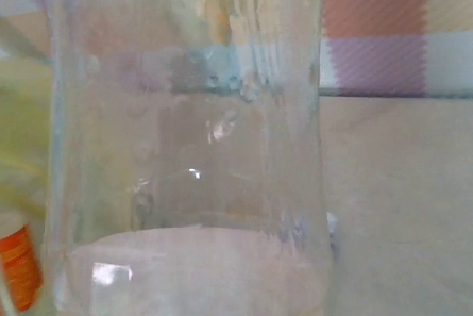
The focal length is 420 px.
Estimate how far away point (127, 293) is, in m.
0.049
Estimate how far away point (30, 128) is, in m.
0.312
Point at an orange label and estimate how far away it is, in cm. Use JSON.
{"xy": [22, 275], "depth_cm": 36.7}
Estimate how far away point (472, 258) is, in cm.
35.0
